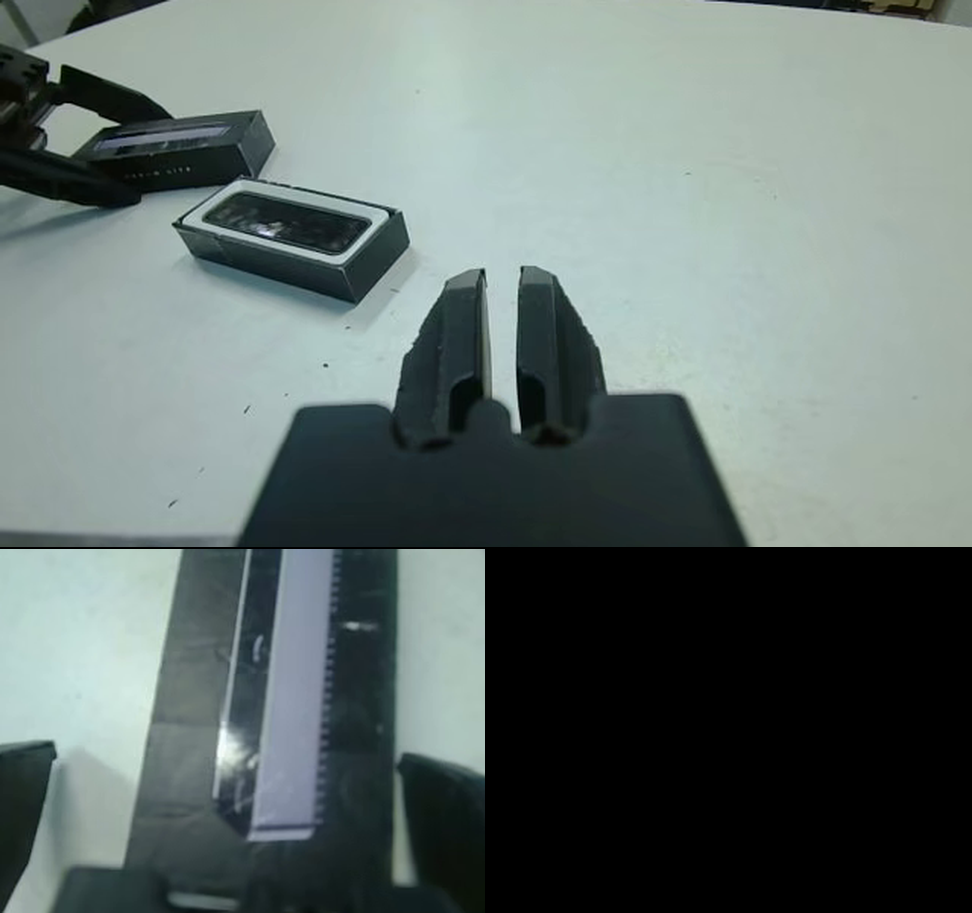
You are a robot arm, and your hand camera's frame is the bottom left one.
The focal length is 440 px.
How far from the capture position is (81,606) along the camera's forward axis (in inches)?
5.64

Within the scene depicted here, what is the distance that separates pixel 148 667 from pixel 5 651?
44 mm

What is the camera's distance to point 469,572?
150 mm

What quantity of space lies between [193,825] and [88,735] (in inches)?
2.14

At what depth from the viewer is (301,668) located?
0.102 meters

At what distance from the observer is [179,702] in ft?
0.327

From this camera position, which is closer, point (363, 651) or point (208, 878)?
point (208, 878)

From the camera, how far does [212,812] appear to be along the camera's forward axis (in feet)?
0.290

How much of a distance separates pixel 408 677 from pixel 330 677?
0.144 feet

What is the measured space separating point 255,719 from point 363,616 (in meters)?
0.037

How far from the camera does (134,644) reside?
138 millimetres

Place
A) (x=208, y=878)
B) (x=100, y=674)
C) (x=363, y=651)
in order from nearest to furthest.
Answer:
(x=208, y=878)
(x=363, y=651)
(x=100, y=674)

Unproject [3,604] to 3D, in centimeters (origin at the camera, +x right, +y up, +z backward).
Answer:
(-7.6, 4.0, -14.3)

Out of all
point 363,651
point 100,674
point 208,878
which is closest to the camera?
point 208,878

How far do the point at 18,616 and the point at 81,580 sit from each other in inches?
0.89

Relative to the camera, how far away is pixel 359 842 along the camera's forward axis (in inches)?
3.36

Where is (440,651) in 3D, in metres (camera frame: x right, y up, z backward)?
(0.059, 0.023, -0.138)

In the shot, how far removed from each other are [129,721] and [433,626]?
96mm

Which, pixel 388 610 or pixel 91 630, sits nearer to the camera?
pixel 388 610

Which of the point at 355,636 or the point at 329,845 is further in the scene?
the point at 355,636

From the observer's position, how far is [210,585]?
11.3cm

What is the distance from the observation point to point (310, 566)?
0.377 feet

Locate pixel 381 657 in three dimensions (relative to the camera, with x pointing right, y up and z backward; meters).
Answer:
(0.031, 0.016, -0.104)
